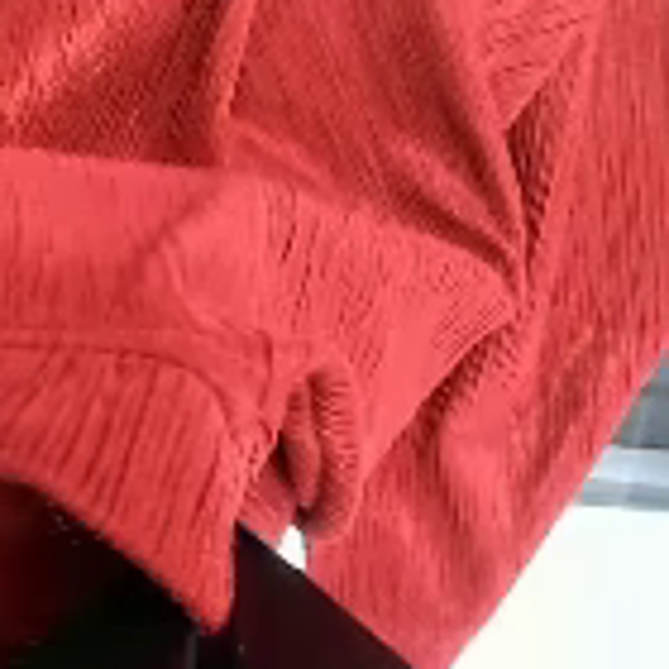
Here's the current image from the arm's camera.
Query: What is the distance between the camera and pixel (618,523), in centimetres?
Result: Around 41.4 cm.
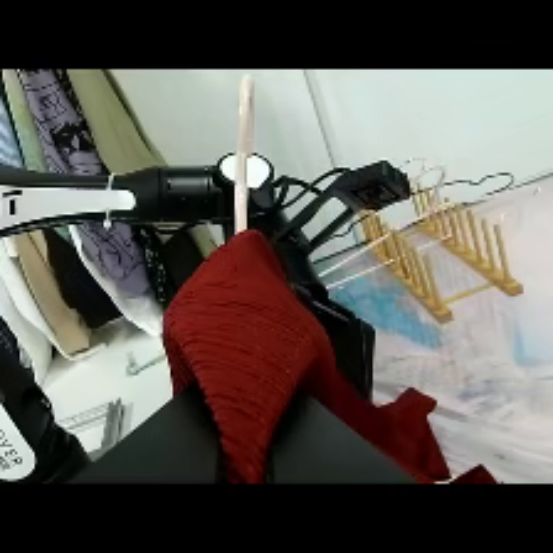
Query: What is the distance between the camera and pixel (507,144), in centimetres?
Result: Around 120.4 cm.
